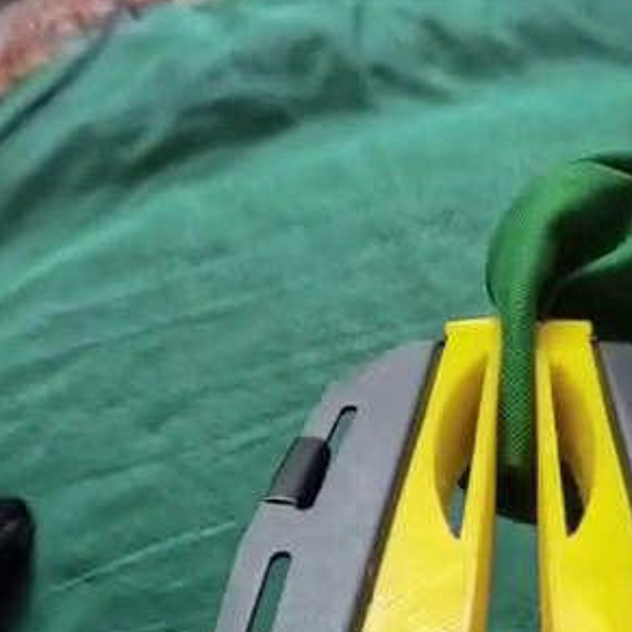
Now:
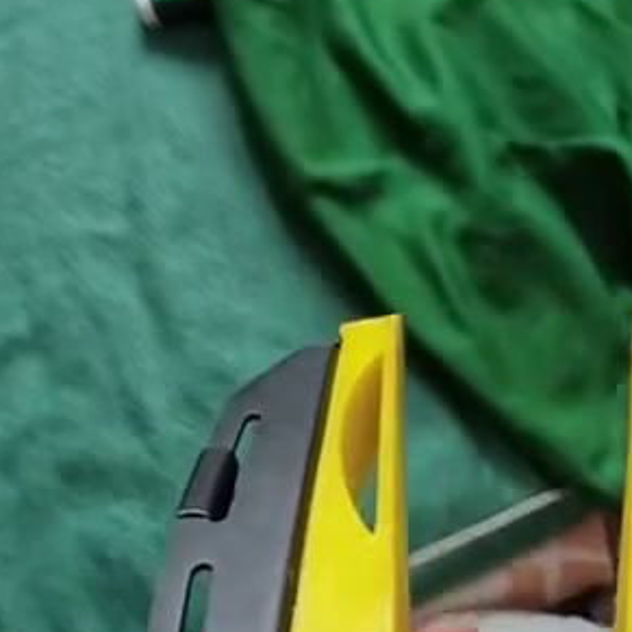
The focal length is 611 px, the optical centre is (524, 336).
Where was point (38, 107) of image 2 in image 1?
[201, 523]
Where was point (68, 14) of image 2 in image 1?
[218, 399]
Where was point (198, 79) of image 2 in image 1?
hidden
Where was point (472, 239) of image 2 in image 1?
out of view
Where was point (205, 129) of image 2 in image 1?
hidden
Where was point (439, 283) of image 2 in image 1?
out of view
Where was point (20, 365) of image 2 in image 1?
out of view
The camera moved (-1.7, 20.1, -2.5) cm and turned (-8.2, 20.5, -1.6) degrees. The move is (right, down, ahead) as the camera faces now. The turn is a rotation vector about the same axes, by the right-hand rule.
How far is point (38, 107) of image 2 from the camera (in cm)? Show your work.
In image 1: (201, 523)
Lens distortion: too large to triangulate
Depth by eye: about 28.3 cm
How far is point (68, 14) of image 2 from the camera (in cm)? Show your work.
In image 1: (218, 399)
Lens distortion: too large to triangulate
Depth by eye: about 30.7 cm
